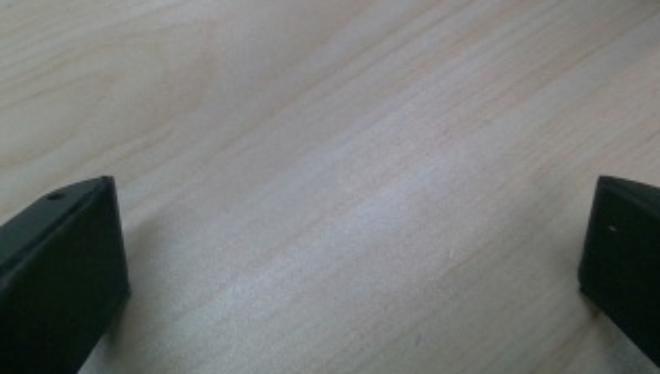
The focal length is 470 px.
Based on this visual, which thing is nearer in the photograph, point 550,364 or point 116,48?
point 550,364

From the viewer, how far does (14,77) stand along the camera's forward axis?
119 millimetres

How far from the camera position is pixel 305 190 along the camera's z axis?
11.0 centimetres

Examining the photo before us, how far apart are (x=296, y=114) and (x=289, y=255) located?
0.119ft

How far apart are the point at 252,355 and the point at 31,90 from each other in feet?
0.292

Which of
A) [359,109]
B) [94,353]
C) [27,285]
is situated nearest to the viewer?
[27,285]

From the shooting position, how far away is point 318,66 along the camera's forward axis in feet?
0.409

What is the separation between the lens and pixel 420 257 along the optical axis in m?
0.105

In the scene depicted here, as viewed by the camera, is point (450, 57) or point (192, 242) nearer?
point (192, 242)

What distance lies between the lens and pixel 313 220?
10.7 centimetres

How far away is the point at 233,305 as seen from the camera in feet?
0.324

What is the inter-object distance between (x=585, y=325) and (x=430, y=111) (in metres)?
0.058

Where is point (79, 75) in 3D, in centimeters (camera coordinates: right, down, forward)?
(-6.7, -3.0, 12.0)

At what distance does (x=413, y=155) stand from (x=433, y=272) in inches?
1.12

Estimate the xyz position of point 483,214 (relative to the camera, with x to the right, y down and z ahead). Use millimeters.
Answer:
(35, 6, 110)

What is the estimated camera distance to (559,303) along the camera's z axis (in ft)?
0.336

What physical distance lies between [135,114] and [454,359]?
93 mm

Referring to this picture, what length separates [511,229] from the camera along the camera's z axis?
4.27 inches

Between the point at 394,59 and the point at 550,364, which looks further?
the point at 394,59

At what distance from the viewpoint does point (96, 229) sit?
0.075m

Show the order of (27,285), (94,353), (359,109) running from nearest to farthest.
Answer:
(27,285)
(94,353)
(359,109)

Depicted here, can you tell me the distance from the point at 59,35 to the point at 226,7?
0.047m

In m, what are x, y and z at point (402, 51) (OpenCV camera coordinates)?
(0.020, -0.037, 0.127)
